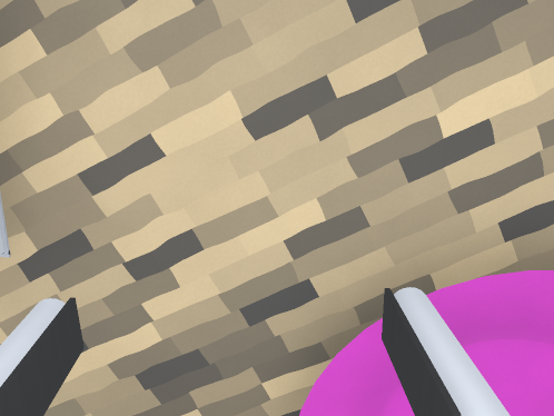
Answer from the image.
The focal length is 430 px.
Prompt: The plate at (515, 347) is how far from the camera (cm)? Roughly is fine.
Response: 16 cm

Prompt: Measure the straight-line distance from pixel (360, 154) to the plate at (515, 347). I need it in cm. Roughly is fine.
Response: 9 cm

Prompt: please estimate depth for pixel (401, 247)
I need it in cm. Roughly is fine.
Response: 15 cm

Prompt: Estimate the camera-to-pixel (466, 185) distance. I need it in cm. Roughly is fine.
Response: 14 cm

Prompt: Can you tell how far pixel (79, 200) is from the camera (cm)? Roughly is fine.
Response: 14 cm

